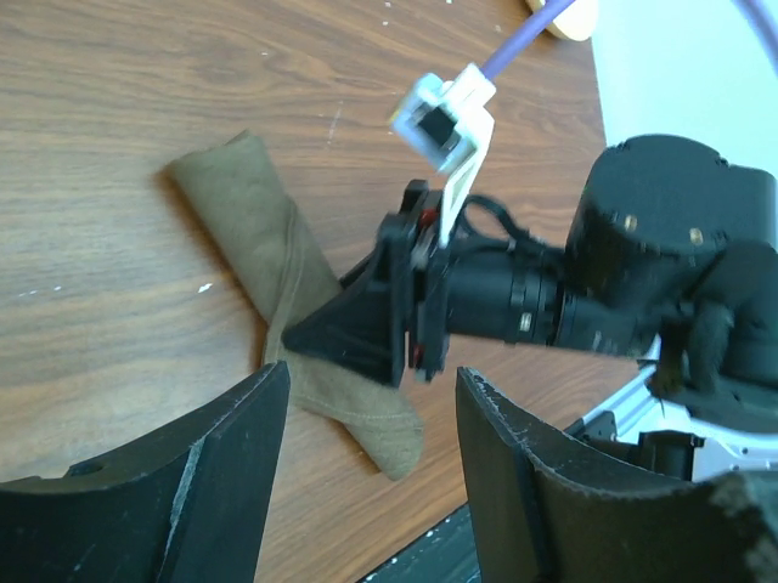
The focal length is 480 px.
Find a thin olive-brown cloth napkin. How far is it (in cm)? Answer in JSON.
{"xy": [231, 182], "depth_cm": 27.0}
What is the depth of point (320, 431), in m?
0.332
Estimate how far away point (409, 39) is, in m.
0.425
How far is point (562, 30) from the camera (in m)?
0.582
